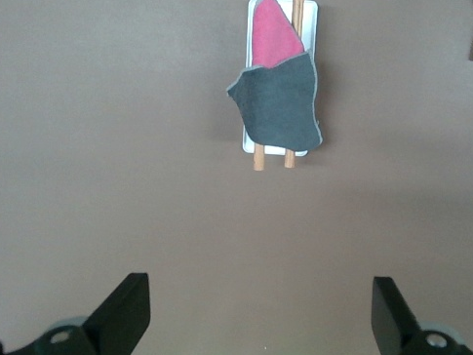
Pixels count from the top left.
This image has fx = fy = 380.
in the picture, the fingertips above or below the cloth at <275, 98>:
below
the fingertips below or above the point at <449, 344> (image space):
above
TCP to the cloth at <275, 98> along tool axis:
33 cm
